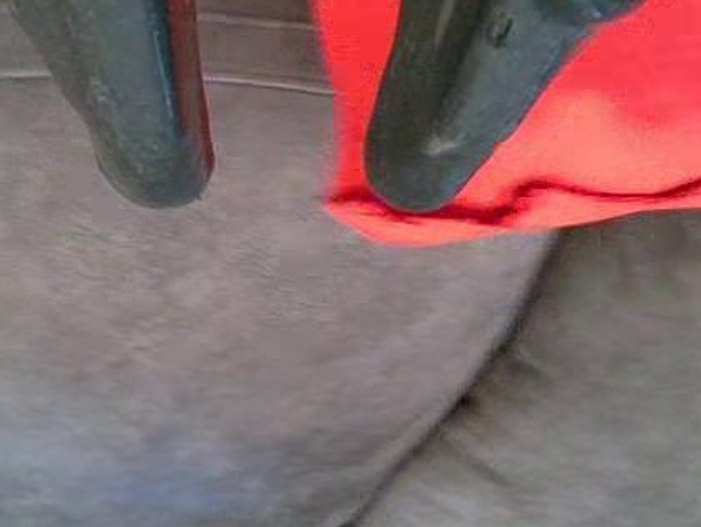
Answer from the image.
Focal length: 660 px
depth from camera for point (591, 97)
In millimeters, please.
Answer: approx. 156 mm
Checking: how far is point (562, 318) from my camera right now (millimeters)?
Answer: approx. 367 mm
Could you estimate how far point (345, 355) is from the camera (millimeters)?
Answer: approx. 371 mm
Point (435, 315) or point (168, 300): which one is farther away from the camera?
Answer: point (435, 315)
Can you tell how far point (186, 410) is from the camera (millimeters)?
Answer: approx. 365 mm
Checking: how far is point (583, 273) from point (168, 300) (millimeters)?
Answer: approx. 209 mm
